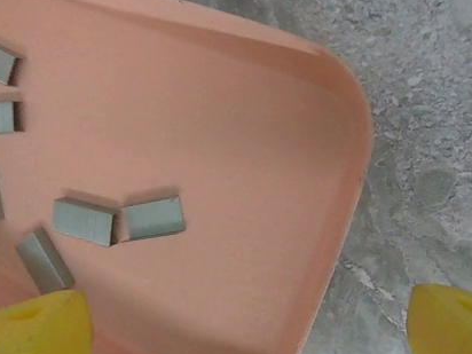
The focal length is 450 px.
Where's the grey staple strip at (x=42, y=260) relative to the claw, left or right?
Left
to point at the salmon-pink rectangular plastic tray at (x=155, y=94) how must the gripper move in left right and up down
[millimeters] No need to be exact.
Left by 33 millimeters; up by 18 millimeters
What advance is still needed to bring the fingertips level with the salmon-pink rectangular plastic tray, in millimeters? No need to be exact.
83 millimeters
Would the grey staple strip at (x=42, y=260) remain out ahead of the end effector after it moves 100 millimeters forward? Return a boolean.
False
